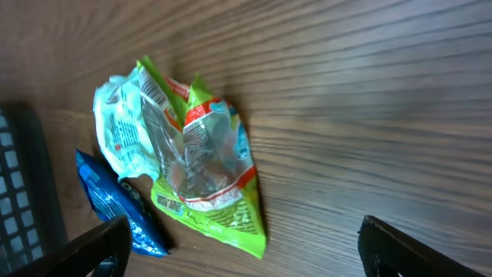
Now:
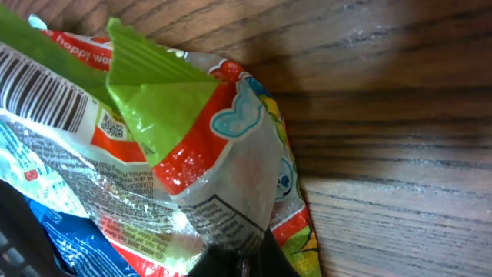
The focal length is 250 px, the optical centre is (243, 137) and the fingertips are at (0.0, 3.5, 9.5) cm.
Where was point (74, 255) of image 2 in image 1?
[101, 203]
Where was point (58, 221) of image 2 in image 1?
[97, 180]
